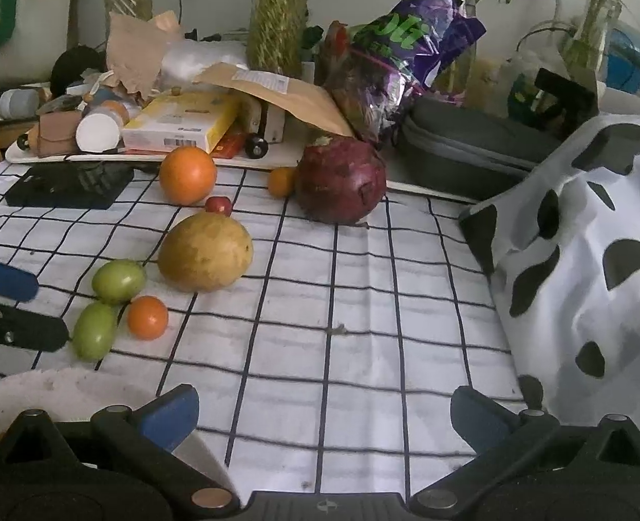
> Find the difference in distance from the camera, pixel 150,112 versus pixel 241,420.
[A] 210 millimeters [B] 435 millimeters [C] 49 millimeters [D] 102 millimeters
A
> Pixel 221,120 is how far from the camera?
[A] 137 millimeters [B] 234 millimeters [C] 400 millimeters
C
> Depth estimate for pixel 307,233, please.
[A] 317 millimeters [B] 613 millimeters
A
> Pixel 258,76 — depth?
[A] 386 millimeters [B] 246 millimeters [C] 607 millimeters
A
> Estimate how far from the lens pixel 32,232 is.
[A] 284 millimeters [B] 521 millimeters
A
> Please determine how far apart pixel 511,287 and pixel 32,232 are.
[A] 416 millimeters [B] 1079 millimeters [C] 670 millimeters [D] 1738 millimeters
A
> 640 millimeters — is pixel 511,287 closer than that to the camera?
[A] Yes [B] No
A
